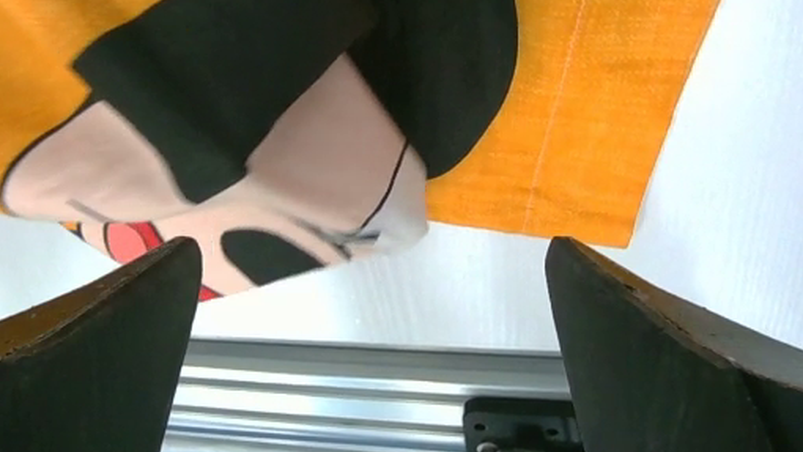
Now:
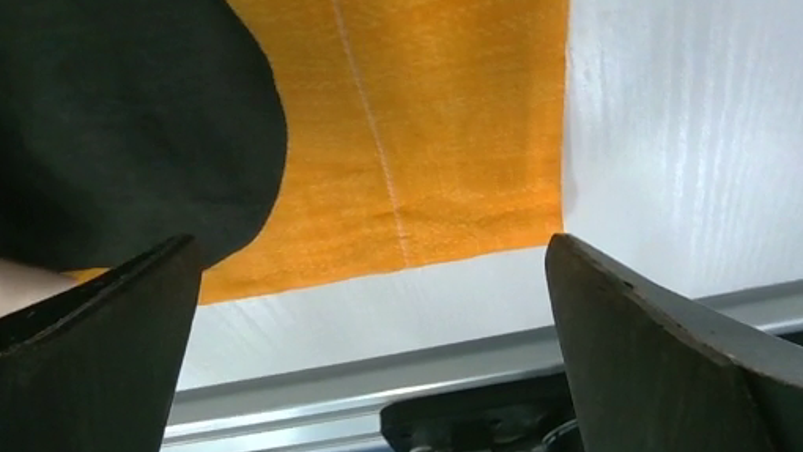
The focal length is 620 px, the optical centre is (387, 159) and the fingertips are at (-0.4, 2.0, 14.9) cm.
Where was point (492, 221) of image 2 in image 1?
[588, 215]
